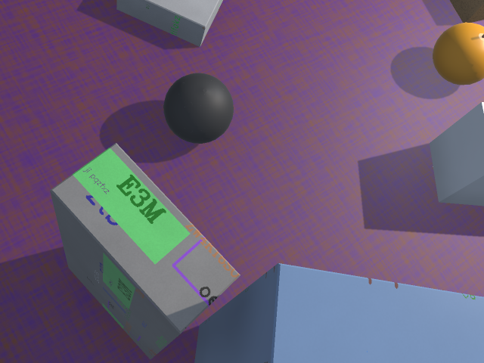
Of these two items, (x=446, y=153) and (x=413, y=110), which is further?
(x=413, y=110)

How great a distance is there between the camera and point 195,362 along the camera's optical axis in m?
0.39

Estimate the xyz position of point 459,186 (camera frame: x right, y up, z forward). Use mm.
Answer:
(188, -4, 465)

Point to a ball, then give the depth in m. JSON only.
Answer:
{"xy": [198, 108], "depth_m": 0.409}

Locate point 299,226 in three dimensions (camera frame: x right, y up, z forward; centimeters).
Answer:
(4.8, -3.8, 45.1)

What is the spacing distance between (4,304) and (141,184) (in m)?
0.18

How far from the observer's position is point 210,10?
0.48 meters

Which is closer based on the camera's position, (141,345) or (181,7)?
(141,345)

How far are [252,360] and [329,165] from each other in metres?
0.27

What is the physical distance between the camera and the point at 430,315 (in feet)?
0.75

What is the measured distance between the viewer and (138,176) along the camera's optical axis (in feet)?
0.86

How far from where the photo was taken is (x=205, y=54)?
49.3 centimetres

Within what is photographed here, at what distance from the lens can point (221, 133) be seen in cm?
43.4

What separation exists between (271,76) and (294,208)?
12.9 cm

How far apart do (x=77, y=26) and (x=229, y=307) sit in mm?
300

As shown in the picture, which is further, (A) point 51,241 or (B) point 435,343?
(A) point 51,241

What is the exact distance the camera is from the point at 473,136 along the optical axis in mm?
452

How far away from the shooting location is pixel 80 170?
0.840 feet
